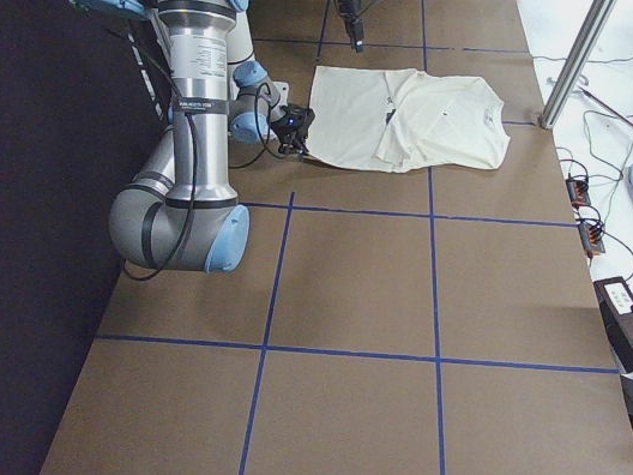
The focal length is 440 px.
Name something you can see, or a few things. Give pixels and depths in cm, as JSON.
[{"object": "aluminium frame post", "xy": [588, 41], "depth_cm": 117.2}, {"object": "small black electronics box", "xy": [577, 188], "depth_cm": 137.7}]
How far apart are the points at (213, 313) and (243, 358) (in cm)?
13.8
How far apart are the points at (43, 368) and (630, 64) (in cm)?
221.3
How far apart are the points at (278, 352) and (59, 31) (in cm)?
80.9
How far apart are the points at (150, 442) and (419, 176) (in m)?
0.942
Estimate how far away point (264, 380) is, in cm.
97.7
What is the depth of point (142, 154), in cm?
128.4
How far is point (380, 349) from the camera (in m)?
1.014
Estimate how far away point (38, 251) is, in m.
0.889
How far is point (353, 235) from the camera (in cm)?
119.6
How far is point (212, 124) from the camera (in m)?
0.695
